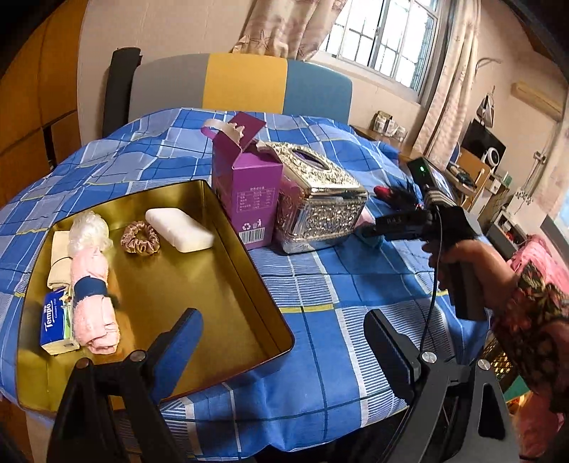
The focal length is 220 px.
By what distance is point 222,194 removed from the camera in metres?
0.248

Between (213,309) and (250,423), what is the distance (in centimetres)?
12.3

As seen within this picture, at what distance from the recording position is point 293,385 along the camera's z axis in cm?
17.1

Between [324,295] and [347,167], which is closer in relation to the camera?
[324,295]

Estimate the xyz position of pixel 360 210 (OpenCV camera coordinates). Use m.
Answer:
(0.111, -0.055, 0.295)

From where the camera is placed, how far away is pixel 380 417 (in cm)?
16.3

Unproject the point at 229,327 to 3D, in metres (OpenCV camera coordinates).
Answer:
(-0.053, 0.079, 0.207)

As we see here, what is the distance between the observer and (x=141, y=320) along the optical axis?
18.7 cm

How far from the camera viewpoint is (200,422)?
0.433 ft

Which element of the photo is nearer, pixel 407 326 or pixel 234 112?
pixel 407 326

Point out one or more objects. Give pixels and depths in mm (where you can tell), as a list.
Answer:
- Tempo tissue pack (57, 321)
- purple carton (249, 192): 227 mm
- gold tin tray (228, 270): 256 mm
- blue checked cloth (320, 285): 263 mm
- white sponge-like block (178, 230): 243 mm
- rolled pink towel (92, 285)

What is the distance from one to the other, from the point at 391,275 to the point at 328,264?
0.108m

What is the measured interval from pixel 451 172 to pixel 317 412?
2047 mm

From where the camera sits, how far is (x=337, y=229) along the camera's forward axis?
0.967ft

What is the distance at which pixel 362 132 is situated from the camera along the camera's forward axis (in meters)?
1.177

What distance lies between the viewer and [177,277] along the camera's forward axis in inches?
9.31

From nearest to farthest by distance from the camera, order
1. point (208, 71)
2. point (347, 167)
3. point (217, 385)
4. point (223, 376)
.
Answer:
point (217, 385) → point (223, 376) → point (347, 167) → point (208, 71)

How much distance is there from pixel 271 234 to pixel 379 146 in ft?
3.417
